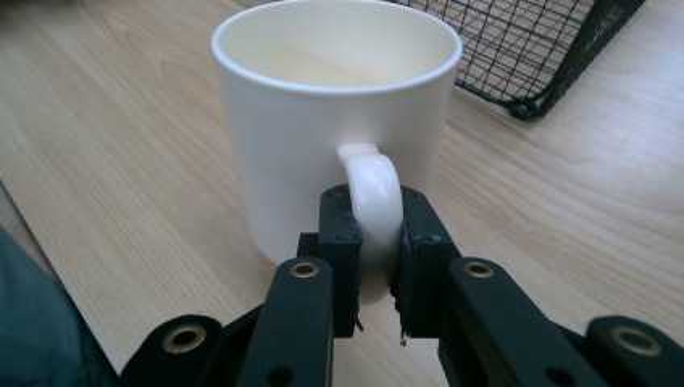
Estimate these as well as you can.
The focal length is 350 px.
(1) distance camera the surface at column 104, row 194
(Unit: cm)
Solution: 20.4 centimeters.
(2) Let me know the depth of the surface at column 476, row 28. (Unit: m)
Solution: 0.280 meters.
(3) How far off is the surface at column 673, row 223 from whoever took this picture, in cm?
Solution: 18.3 centimeters.
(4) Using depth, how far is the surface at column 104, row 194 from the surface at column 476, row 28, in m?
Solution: 0.291 meters.
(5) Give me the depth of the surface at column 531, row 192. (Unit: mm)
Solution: 196 millimeters.
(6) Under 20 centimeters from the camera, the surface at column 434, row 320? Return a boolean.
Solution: True
